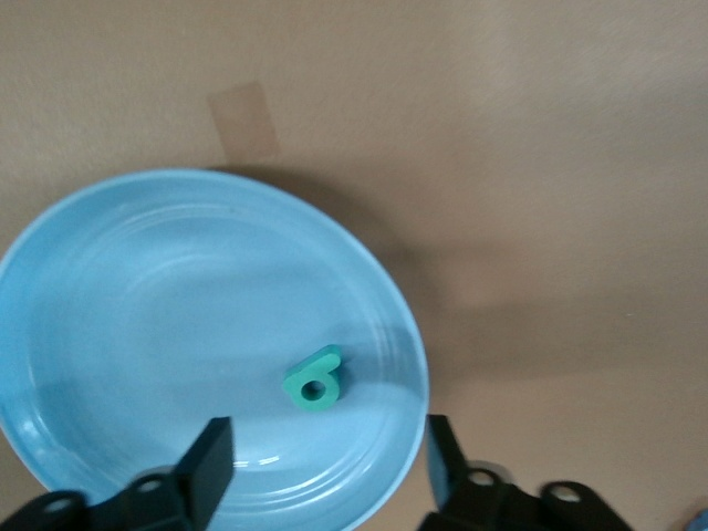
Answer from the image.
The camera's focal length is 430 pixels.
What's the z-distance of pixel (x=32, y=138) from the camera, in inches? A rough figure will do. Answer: Around 7 in.
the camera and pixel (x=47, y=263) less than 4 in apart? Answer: No
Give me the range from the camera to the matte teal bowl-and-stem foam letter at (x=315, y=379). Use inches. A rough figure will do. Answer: Estimated at 8 in.
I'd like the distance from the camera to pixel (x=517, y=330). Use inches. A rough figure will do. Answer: Its depth is about 8 in.
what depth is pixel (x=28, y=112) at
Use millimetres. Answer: About 181 mm from the camera.
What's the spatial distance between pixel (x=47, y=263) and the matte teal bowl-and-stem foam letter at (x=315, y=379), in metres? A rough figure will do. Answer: ~0.13 m
